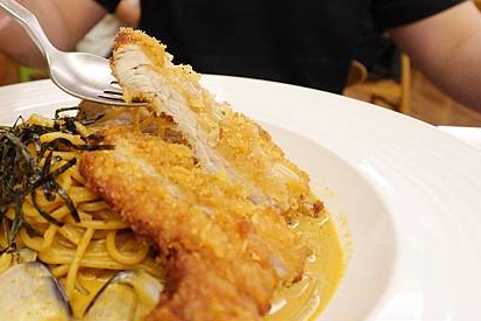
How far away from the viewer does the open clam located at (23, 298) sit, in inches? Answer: 9.8in
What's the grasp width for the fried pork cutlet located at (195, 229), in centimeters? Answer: 6.5cm
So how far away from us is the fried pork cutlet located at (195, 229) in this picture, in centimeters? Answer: 24.5cm
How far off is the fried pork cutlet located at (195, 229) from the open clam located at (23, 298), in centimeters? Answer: 7.3cm
